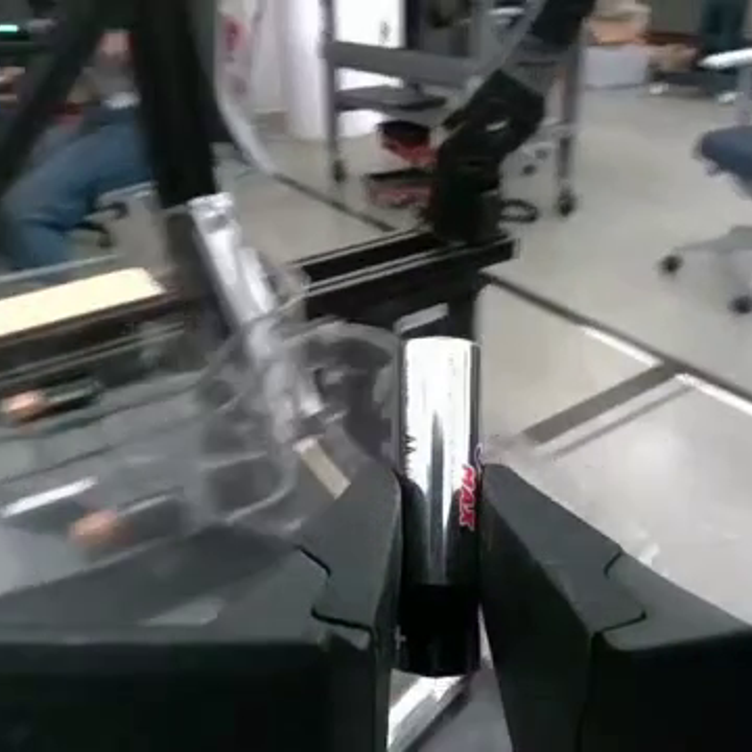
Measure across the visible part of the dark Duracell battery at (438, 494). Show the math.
Physical size: about 4.9 cm
Edge pixels: (438, 339), (438, 675)
Size in the image = 675 - 339 = 336 px
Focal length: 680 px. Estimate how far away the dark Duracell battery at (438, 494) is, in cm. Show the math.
Depth = focal length * physical size / size in the image = 680 * 4.9 / 336 = 9.9 cm
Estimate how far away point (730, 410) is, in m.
1.727
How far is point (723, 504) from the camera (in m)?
1.431
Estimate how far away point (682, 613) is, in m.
0.062
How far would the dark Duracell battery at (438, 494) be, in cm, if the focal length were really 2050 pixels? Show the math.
Depth = focal length * physical size / size in the image = 2050 * 4.9 / 336 = 29.9 cm
